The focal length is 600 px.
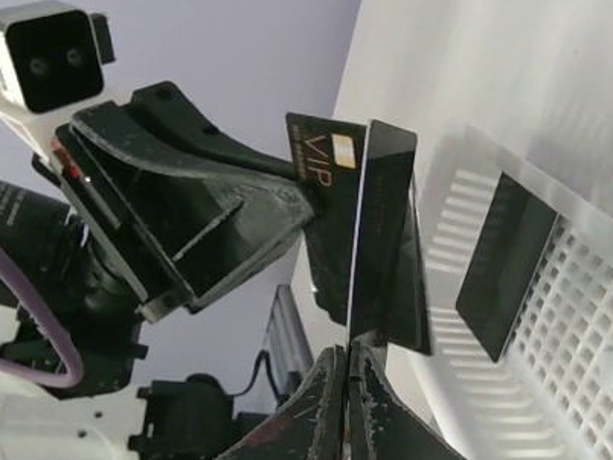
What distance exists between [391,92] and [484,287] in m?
0.268

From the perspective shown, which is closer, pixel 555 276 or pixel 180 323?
pixel 555 276

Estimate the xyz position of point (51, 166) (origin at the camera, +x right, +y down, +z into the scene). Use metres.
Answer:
(-0.117, -0.029, 0.290)

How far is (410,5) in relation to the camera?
0.508 meters

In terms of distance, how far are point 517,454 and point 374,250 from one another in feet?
0.395

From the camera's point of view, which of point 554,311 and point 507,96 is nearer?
point 554,311

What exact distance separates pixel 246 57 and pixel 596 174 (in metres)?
0.589

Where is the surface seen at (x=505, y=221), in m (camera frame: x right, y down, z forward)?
(0.095, -0.004, 0.278)

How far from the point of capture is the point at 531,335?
0.248m

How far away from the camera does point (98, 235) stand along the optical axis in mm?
281

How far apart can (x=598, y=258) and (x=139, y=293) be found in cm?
19.8

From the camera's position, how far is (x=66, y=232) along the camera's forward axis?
34.0 cm

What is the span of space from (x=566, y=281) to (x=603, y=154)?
0.171 ft

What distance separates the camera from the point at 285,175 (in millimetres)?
233

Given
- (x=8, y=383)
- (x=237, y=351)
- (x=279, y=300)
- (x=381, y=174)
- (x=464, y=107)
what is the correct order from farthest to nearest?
(x=237, y=351), (x=279, y=300), (x=8, y=383), (x=464, y=107), (x=381, y=174)

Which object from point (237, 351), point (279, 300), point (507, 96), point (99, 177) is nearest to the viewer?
point (99, 177)

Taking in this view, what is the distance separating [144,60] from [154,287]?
531 millimetres

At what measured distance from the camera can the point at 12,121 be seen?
29.0cm

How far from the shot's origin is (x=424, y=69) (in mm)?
445

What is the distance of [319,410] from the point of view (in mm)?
97

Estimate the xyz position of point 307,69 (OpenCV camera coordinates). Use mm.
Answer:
(3, -200, 770)

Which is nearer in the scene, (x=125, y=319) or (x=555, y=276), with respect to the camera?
(x=555, y=276)

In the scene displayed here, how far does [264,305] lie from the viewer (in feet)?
2.829
